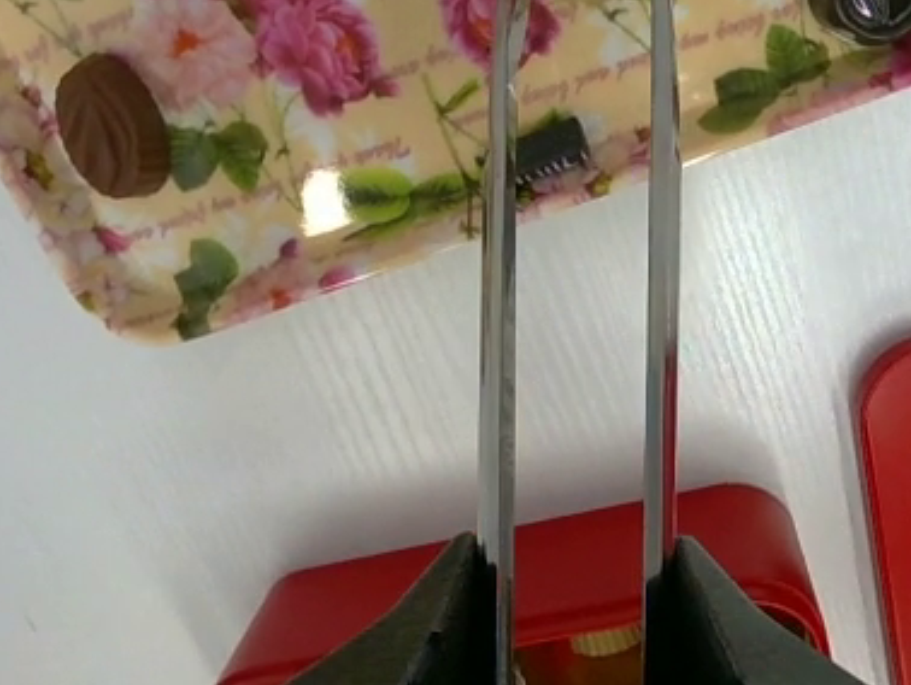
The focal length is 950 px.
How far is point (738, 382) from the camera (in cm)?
28.3
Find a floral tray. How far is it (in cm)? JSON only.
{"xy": [307, 30], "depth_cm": 24.0}
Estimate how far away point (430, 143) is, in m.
0.252
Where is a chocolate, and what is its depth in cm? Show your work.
Position in the image: (114, 126)
Opposite edges: (65, 146), (156, 110)
Size in pixels = sqrt((156 - 65)^2 + (146 - 110)^2) = 98 px
Real size ≈ 2.5 cm
Depth = focal length * real size / size in pixels = 950 * 2.5 / 98 = 24.2 cm
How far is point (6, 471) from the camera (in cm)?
30.5
